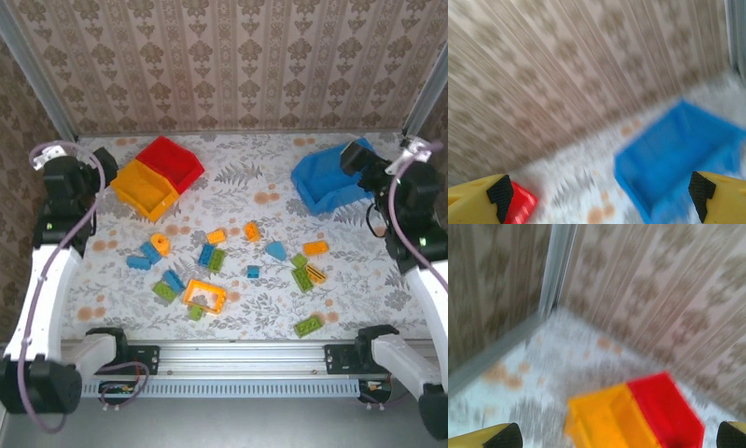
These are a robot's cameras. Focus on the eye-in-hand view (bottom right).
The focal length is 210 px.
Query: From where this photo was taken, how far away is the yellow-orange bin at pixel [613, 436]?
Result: 16.3 in
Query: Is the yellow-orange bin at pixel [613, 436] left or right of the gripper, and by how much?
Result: left 0.2 in
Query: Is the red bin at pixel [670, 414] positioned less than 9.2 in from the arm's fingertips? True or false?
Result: false
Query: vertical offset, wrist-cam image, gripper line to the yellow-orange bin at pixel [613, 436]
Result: down 10.0 in
